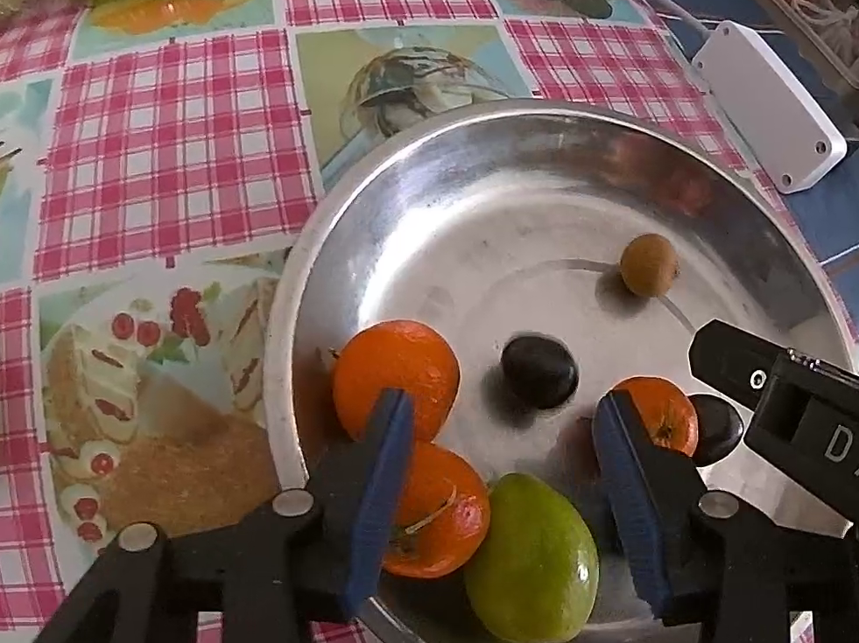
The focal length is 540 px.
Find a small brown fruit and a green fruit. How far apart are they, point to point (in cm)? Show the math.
Small brown fruit: pixel (648, 262), depth ≈ 21.0 cm
Green fruit: pixel (531, 582), depth ≈ 12.2 cm
Difference across the image ≈ 9.8 cm
Depth difference = 21.0 − 12.2 = 8.8 cm
Total distance = √(difference across the image² + depth difference²) = √(9.8² + 8.8²) = 13.2 cm
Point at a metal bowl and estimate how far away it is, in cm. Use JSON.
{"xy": [488, 226], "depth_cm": 21.3}
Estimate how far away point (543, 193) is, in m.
0.227
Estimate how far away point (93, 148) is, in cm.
17.7
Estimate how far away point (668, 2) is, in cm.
33.8
